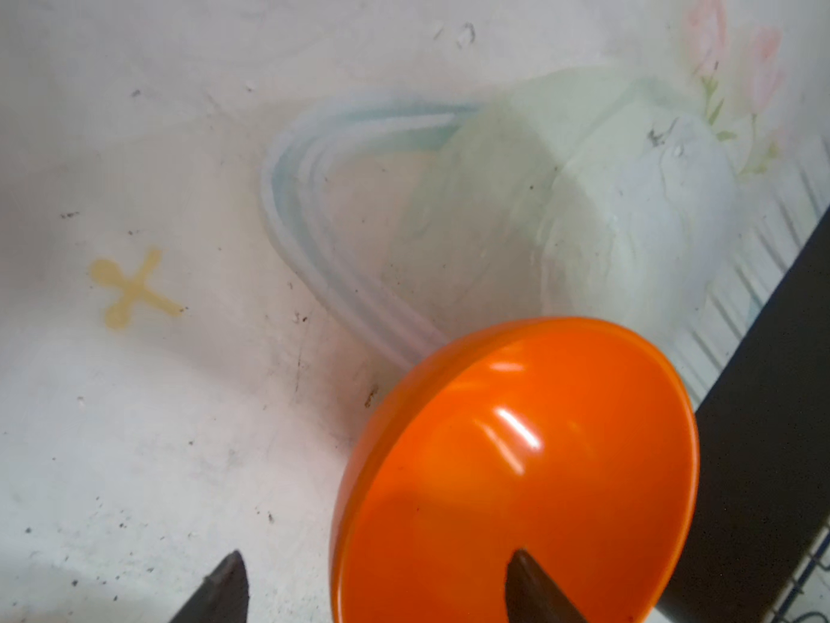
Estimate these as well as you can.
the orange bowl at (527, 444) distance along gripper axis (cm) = 5.4
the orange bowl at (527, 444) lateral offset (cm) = 5.5 right
